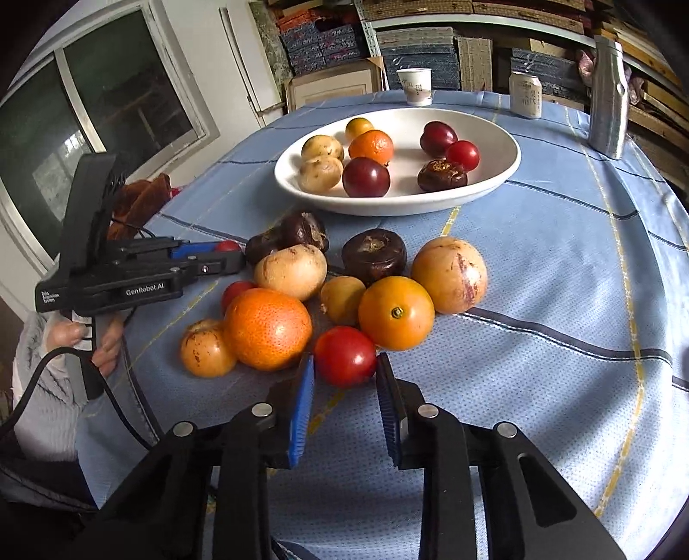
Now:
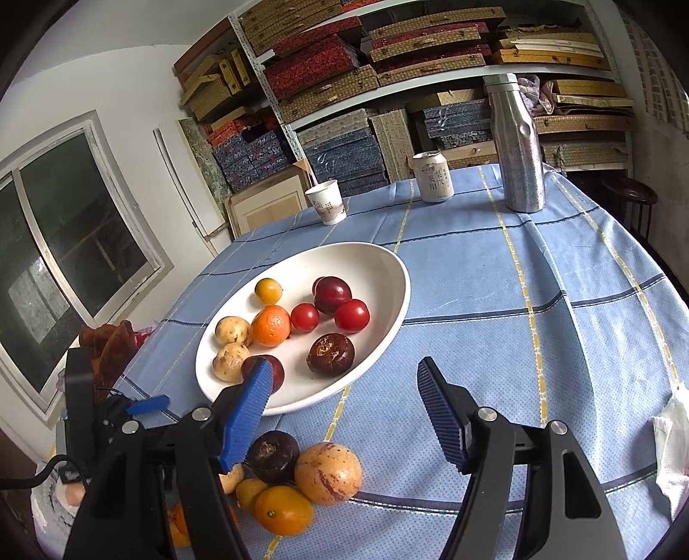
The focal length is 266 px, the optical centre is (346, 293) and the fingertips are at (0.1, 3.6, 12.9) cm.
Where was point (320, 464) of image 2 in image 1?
[458, 248]
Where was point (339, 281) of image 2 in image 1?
[449, 128]
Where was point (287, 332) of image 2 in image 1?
[390, 156]
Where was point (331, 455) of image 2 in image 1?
[467, 244]
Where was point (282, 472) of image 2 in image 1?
[387, 271]
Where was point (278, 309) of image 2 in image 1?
[383, 135]
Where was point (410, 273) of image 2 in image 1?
[519, 144]
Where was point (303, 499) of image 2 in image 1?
[427, 294]
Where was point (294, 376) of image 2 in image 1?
[397, 191]
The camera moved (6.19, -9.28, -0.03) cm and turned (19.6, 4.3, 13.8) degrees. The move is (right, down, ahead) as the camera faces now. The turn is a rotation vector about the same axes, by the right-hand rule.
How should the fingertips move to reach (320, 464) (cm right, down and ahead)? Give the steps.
In image 1: (458, 248)
Lens distortion: too large to triangulate
Depth by eye ≈ 13.5 cm
Right of the camera ≈ -1.6 cm
Down from the camera ≈ 10.3 cm
Offset = (right, down, depth) - fingertips = (-1.6, 10.3, 13.5) - (0.1, 3.6, 12.9) = (-1.7, 6.7, 0.6) cm
Would the fingertips close on that exact spot? no
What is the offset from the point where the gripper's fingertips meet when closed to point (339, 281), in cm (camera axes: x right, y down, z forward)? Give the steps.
In image 1: (449, 128)
Lens distortion: too large to triangulate
Depth by eye ≈ 27.5 cm
Right of the camera = (x - centre x) * depth / focal length = (339 - 346) * 27.5 / 266 = -0.7 cm
Down from the camera = (y - centre y) * depth / focal length = (281 - 293) * 27.5 / 266 = -1.2 cm
Offset = (right, down, depth) - fingertips = (-0.7, -1.2, 27.5) - (0.1, 3.6, 12.9) = (-0.8, -4.8, 14.6) cm
Would the fingertips close on that exact spot? no
